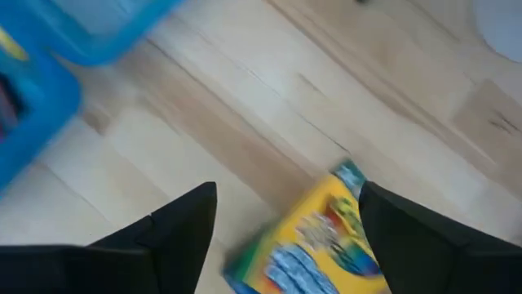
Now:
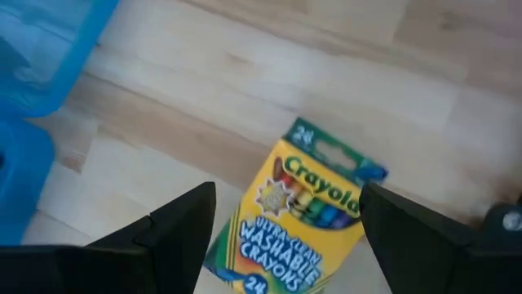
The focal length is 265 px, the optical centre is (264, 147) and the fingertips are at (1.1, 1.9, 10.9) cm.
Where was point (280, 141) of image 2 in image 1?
[334, 178]
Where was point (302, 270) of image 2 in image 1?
out of view
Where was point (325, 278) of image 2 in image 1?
out of view
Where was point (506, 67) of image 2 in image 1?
out of view
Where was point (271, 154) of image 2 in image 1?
[320, 188]
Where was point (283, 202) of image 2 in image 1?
[322, 237]
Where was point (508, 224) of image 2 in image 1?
out of view
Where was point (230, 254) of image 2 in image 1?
[253, 271]
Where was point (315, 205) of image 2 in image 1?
[352, 250]
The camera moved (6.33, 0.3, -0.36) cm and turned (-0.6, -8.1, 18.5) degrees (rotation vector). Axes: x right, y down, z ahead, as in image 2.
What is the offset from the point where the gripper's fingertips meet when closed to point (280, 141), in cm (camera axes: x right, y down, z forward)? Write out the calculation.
In image 1: (334, 178)
Lens distortion: small
Corrected for the turn = (334, 178) rotated by (0.6, 8.1, -18.5) degrees = (381, 146)
Shift in x = 381 − 280 = 101 px
Pixels from centre = 381 − 264 = 117 px
Depth = (focal length × move right − pixels from centre × move ahead) ÷ shift = (265 × 6.33 − 117 × (-0.36)) ÷ 101 = (1677.45 − (-42.12)) ÷ 101 = 1719.57 ÷ 101 = 17.0 cm
Right of the camera = (x − centre x) × depth ÷ focal length = (280 − 264) × 17.0 ÷ 265 = 1.0 cm
Down from the camera = (y − centre y) × depth ÷ focal length = (141 − 147) × 17.0 ÷ 265 = -0.4 cm
Offset = (right, down, depth) − fingertips = (1.0, -0.4, 17.0) − (1.1, 1.9, 10.9) = (-0.1, -2.3, 6.1) cm
Is that point where the fingertips would close? no
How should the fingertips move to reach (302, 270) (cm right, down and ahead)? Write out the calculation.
In image 1: out of view, so can't triangulate
Depth by eye ≈ 16.1 cm
Right of the camera = (x − centre x) × depth ÷ focal length = (302 − 264) × 16.1 ÷ 265 = 2.3 cm
Down from the camera = (y − centre y) × depth ÷ focal length = (270 − 147) × 16.1 ÷ 265 = 7.5 cm
Offset = (right, down, depth) − fingertips = (2.3, 7.5, 16.1) − (1.1, 1.9, 10.9) = (1.2, 5.6, 5.2) cm
Is that point where the fingertips would close? no
